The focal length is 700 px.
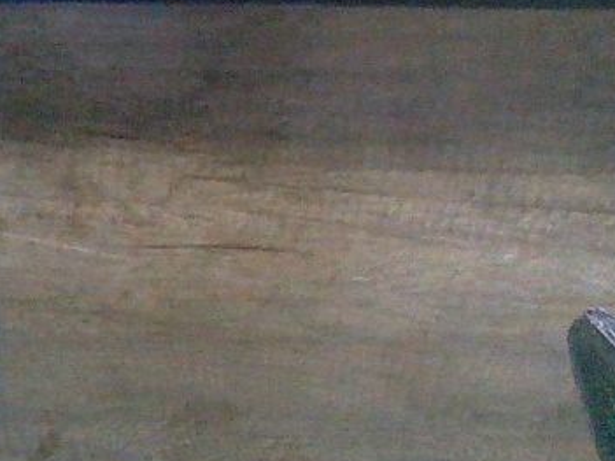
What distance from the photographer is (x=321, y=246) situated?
274 millimetres

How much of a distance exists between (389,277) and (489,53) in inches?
3.77

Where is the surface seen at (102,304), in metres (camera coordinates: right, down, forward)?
(-0.086, 0.031, 0.287)

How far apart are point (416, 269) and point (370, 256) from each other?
19 mm

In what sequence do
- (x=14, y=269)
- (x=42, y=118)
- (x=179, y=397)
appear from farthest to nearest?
(x=179, y=397), (x=14, y=269), (x=42, y=118)

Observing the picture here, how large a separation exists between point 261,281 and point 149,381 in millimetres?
78

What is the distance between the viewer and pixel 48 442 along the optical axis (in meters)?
0.34

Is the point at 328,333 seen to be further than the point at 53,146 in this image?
Yes

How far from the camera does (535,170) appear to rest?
0.851ft

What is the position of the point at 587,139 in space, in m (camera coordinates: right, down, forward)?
(0.097, -0.032, 0.253)

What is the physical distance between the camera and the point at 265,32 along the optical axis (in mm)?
225

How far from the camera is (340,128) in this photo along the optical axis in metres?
0.25

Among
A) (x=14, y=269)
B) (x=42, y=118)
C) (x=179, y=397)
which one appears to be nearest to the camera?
(x=42, y=118)

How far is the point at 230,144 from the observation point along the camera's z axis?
24.7 centimetres

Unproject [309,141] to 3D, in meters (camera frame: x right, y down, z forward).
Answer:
(0.000, -0.032, 0.248)

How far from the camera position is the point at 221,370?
1.020 ft

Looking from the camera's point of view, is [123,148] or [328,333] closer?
[123,148]

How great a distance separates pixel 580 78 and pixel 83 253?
0.631ft

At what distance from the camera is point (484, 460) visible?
345 millimetres

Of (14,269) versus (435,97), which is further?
(14,269)

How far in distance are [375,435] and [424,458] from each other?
0.03 meters

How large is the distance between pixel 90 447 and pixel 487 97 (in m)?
0.25

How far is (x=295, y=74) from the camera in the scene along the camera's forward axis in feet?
0.77
